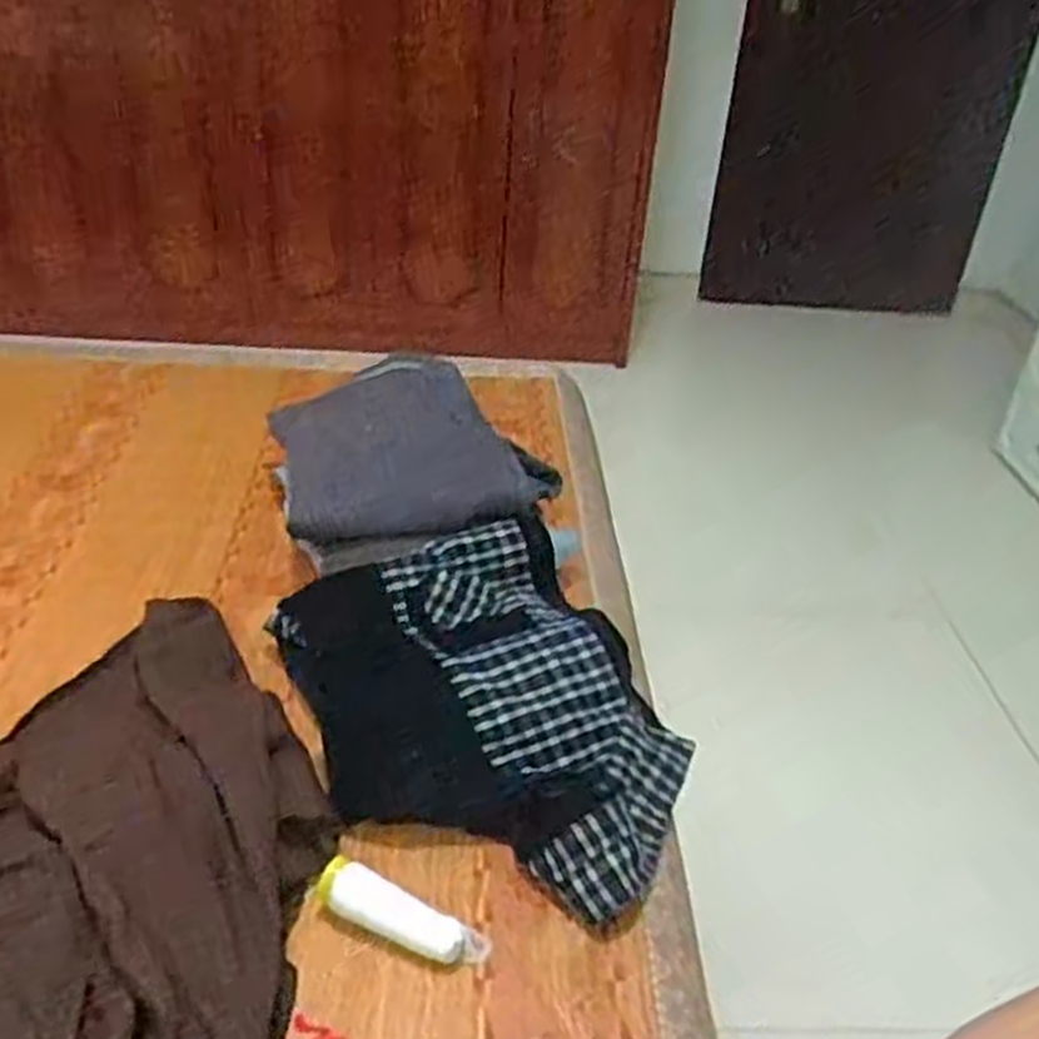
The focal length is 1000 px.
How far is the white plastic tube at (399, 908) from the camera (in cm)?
77.8
